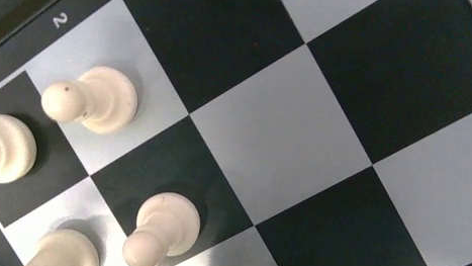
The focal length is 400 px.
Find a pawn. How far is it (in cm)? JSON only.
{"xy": [99, 99], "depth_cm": 8.6}
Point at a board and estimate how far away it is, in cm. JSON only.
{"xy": [349, 126], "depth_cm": 9.0}
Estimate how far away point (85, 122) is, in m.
0.092
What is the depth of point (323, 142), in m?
0.092
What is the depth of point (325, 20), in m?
0.087
